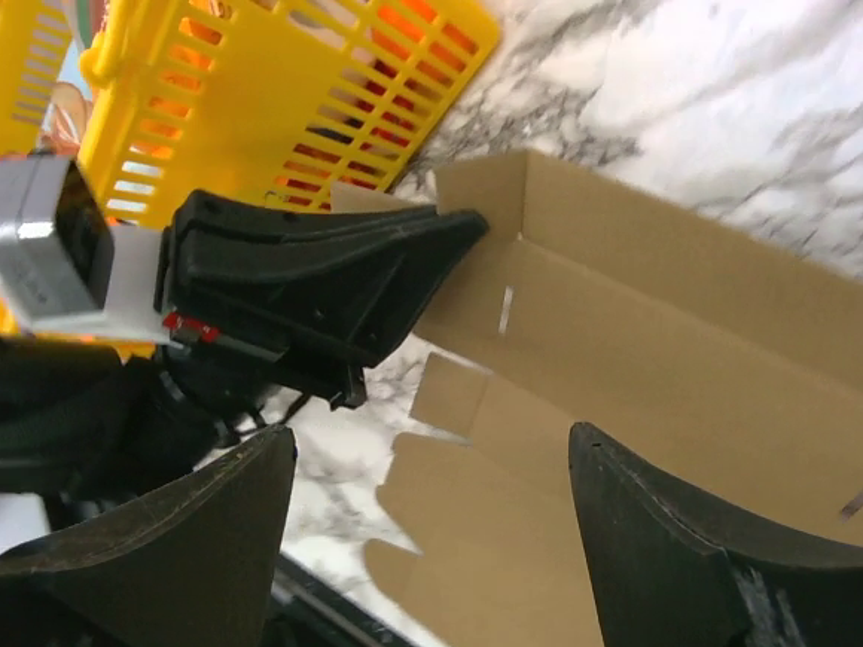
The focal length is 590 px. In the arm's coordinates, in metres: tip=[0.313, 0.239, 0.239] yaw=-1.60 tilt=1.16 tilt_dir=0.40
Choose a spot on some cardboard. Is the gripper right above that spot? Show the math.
Cardboard: at (758, 372)
Where the gripper would land: (677, 429)
Offset right in the picture ~ 0.036 m
Offset up in the picture ~ 0.022 m
Picture right, in the arm's axes = (cos(yaw), sin(yaw)) = (cos(-1.60), sin(-1.60)) = (-0.029, -1.000)
Picture up, in the arm's axes = (-sin(yaw), cos(yaw)) = (1.000, -0.029)
Move = offset right * picture right + offset up * picture up = 0.036 * (-0.029, -1.000) + 0.022 * (1.000, -0.029) = (0.021, -0.037) m
Goal = tip + move = (0.313, 0.239) + (0.021, -0.037) = (0.334, 0.202) m
Distance to move = sqrt(0.021**2 + (-0.037)**2) = 0.043 m
Lined up (within 0.02 m)? 0.043 >= 0.02, so no
